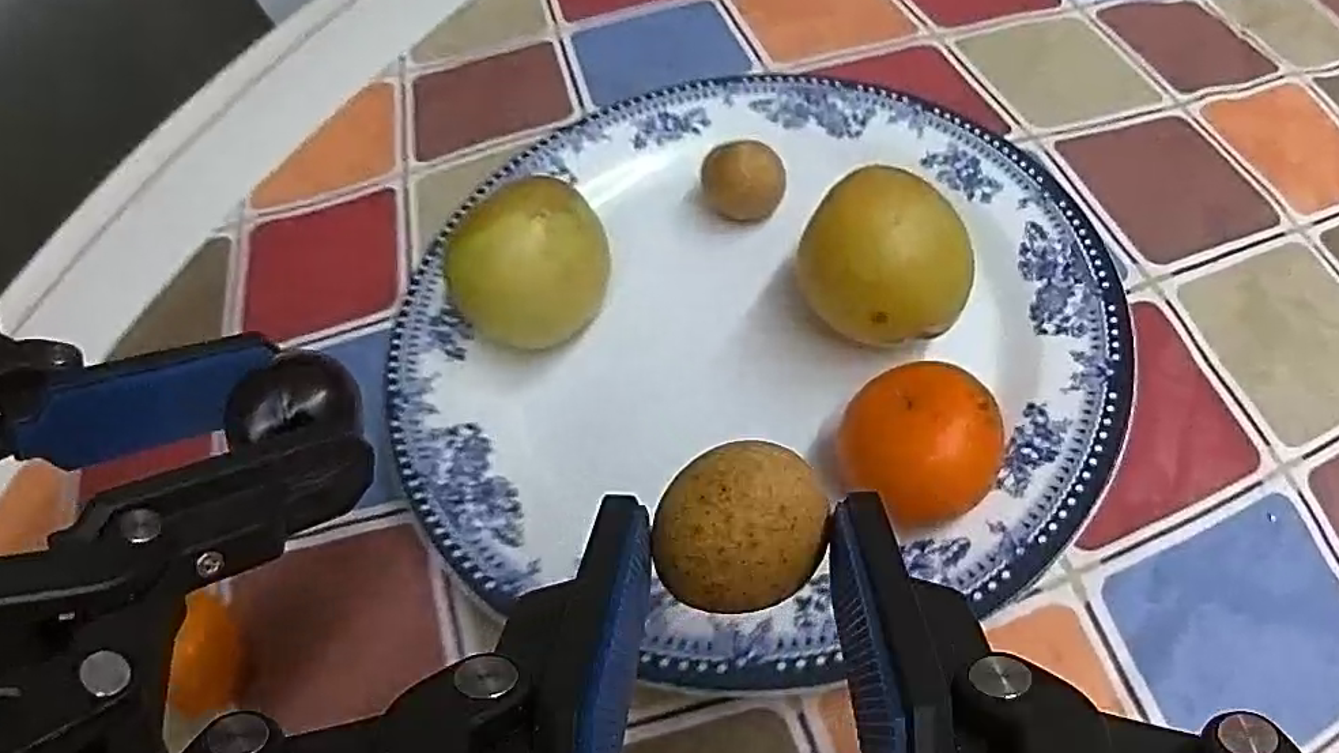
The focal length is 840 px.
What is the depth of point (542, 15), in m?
0.383
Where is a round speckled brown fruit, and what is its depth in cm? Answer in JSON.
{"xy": [738, 533], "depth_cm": 11.3}
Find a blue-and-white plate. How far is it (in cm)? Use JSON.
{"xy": [700, 347], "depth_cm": 24.5}
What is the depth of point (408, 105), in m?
0.346
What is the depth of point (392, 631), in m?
0.196
